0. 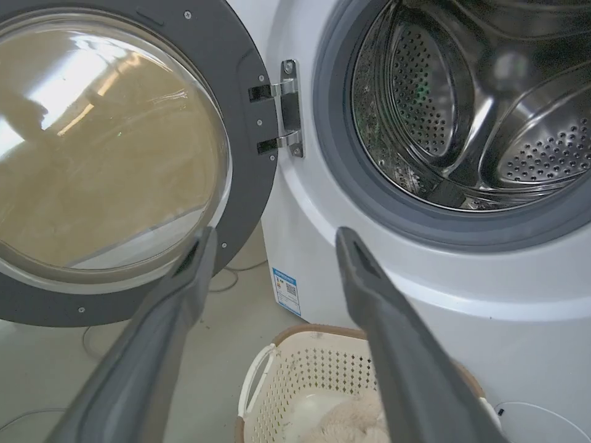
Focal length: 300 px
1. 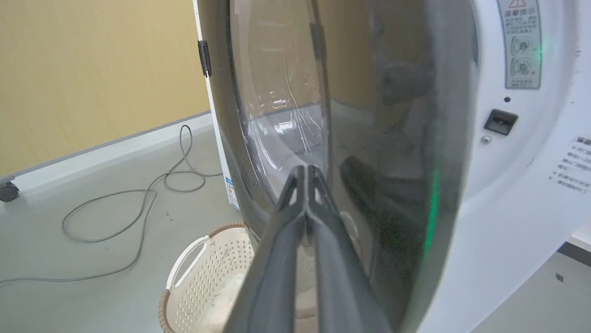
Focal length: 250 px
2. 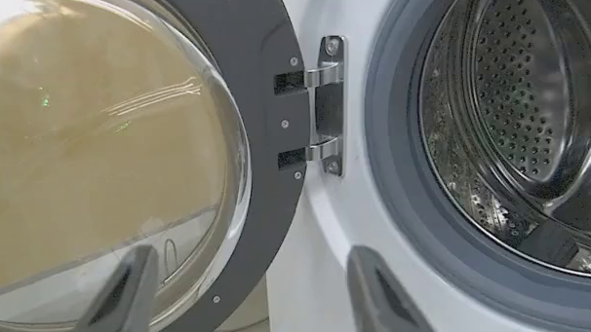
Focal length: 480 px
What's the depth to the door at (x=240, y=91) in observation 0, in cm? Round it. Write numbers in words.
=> Thirty-eight centimetres
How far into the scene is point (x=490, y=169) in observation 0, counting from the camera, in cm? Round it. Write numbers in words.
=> Sixty-seven centimetres
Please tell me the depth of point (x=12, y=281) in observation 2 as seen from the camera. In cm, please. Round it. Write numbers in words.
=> Thirty-three centimetres
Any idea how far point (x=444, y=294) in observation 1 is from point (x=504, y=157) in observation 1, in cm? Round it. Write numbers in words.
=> Twenty-three centimetres
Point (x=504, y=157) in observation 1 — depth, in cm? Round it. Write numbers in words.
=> Twenty-four centimetres
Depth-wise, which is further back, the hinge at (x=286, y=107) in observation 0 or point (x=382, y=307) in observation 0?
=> The hinge at (x=286, y=107) in observation 0
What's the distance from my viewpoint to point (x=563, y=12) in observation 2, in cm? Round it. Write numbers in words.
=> Seventy centimetres
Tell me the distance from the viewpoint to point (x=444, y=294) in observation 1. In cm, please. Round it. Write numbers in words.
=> Thirty-five centimetres
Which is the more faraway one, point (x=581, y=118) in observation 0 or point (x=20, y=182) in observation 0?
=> Point (x=581, y=118) in observation 0
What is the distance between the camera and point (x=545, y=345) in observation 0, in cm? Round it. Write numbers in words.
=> Thirty-five centimetres
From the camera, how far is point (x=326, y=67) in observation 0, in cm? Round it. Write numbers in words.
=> Thirty-nine centimetres
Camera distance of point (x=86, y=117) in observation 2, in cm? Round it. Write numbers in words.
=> Thirty-four centimetres
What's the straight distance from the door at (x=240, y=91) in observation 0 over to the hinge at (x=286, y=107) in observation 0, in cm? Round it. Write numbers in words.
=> Eight centimetres
